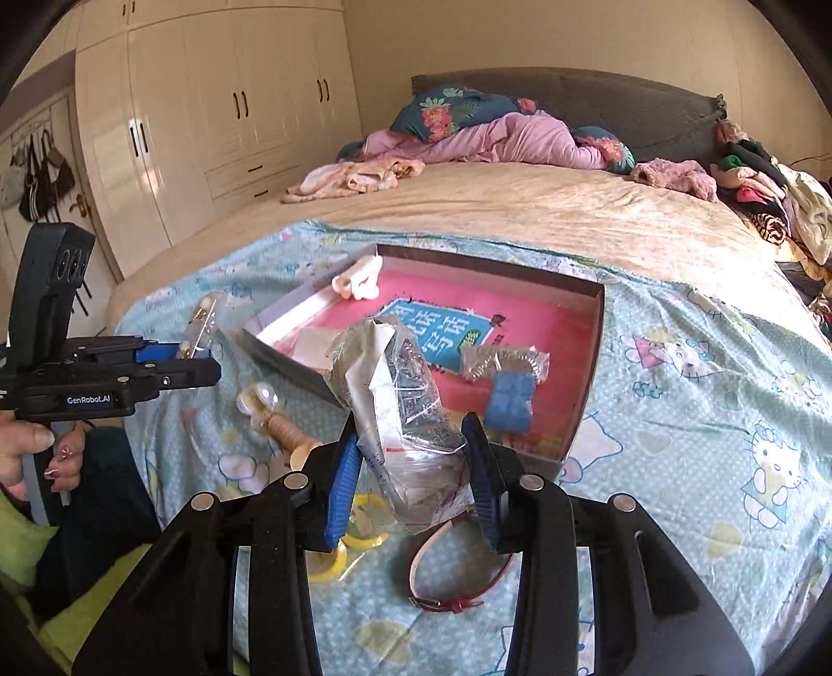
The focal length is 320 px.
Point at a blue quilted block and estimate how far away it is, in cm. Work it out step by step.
Position in the image: (509, 404)
Edges: (489, 399), (531, 404)
Apparent span = √((531 − 489)² + (404 − 399)²) = 42 px
True span ≈ 2.7 cm
Depth = focal length × true span / apparent span = 320 × 2.7 / 42 = 20.6 cm
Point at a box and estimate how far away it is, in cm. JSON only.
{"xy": [457, 299], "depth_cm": 35.3}
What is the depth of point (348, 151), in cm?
134.6
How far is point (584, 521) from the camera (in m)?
0.062
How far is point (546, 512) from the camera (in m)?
0.061
